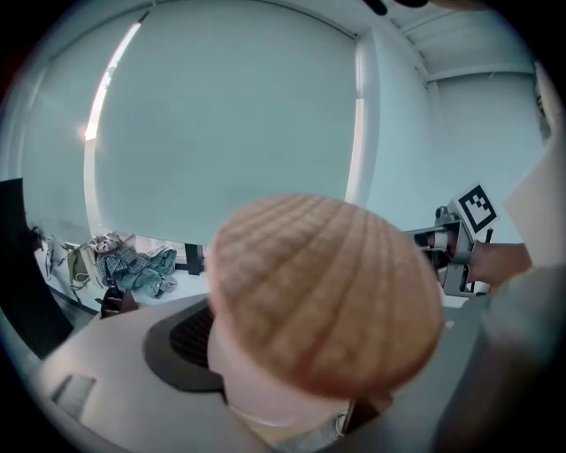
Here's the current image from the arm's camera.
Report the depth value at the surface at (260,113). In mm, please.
About 569mm.

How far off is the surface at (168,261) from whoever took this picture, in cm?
About 67.7cm.

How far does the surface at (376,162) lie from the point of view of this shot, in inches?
About 24.5in.

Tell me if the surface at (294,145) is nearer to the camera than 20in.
No.

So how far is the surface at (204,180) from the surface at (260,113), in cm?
About 45.3cm.

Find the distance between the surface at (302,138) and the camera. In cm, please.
About 65.4cm.

